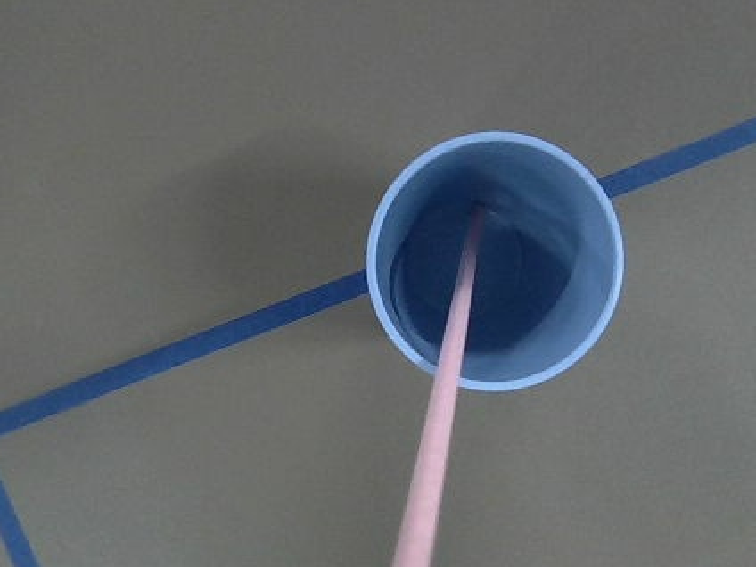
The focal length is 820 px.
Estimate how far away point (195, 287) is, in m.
0.354
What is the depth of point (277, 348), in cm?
35.7
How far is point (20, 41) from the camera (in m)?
0.346
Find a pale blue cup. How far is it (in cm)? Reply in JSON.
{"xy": [551, 259], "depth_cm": 31.9}
